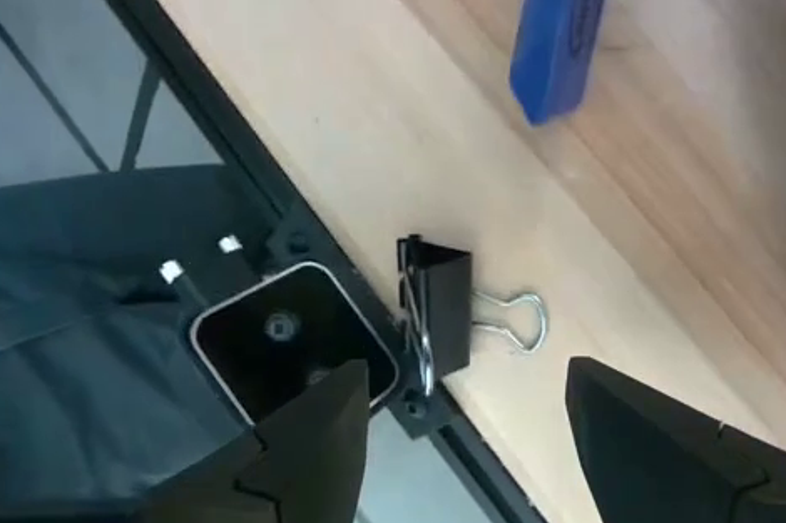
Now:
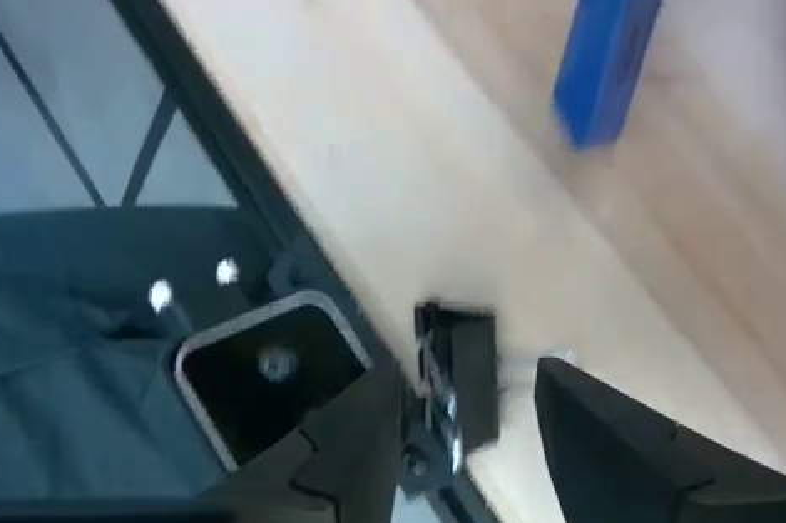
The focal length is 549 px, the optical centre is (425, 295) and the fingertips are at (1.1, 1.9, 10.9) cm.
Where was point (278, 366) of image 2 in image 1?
[284, 329]
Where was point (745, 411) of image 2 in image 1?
[710, 363]
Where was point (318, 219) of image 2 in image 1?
[305, 180]
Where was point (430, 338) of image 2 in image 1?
[410, 272]
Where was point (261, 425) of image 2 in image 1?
[273, 383]
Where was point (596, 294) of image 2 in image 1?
[564, 244]
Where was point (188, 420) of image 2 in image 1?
[207, 382]
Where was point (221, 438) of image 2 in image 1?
[237, 399]
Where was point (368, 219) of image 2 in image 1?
[354, 182]
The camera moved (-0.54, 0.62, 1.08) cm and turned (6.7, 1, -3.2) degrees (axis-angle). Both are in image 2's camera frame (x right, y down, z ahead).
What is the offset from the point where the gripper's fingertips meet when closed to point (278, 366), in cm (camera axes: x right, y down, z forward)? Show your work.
In image 1: (284, 329)
Lens distortion: small
Without the rotation = (284, 329) rotated by (-6.7, -1, 3.2) degrees = (268, 386)
Disparity in y = 386 - 366 = 20 px
Pixels from centre = 386 - 295 = 91 px
Depth = (focal length * move down - pixels from centre * move ahead) / disparity = (549 * 0.62 - 91 * 1.08) / 20 = (340.38 - 98.28) / 20 = 242.1 / 20 = 12.1 cm
Right of the camera = (x - centre x) * depth / focal length = (278 - 425) * 12.1 / 549 = -3.2 cm
Down from the camera = (y - centre y) * depth / focal length = (366 - 295) * 12.1 / 549 = 1.6 cm
From the fingertips = (right, down, depth) - fingertips = (-3.2, 1.6, 12.1) - (1.1, 1.9, 10.9) = (-4.3, -0.3, 1.2) cm
Between the fingers? maybe
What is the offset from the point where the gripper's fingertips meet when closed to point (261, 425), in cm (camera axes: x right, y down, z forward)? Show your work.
In image 1: (273, 383)
Lens distortion: small
Without the rotation = (273, 383) rotated by (-6.7, -1, 3.2) degrees = (252, 442)
Disparity in y = 442 - 425 = 17 px
Pixels from centre = 442 - 295 = 147 px
Depth = (focal length * move down - pixels from centre * move ahead) / disparity = (549 * 0.62 - 147 * 1.08) / 17 = (340.38 - 158.76) / 17 = 181.62 / 17 = 10.7 cm
Right of the camera = (x - centre x) * depth / focal length = (261 - 425) * 10.7 / 549 = -3.2 cm
Down from the camera = (y - centre y) * depth / focal length = (425 - 295) * 10.7 / 549 = 2.5 cm
From the fingertips = (right, down, depth) - fingertips = (-3.2, 2.5, 10.7) - (1.1, 1.9, 10.9) = (-4.3, 0.6, -0.2) cm
Between the fingers? maybe
